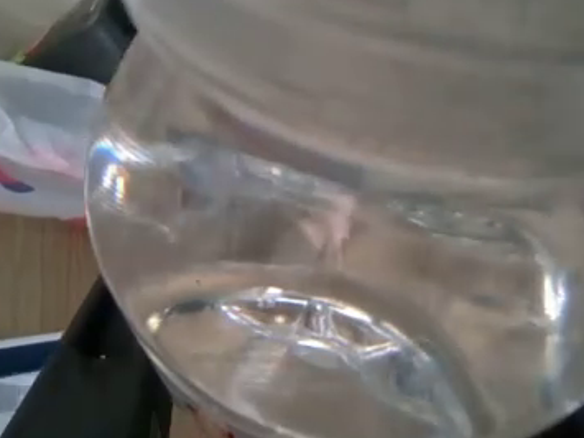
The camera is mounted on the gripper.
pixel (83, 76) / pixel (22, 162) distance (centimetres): 6.9
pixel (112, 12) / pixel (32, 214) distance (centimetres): 11.4
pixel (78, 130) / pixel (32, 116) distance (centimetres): 2.3
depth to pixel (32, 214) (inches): 11.0
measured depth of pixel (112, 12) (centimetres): 26.6
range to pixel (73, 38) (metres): 0.266
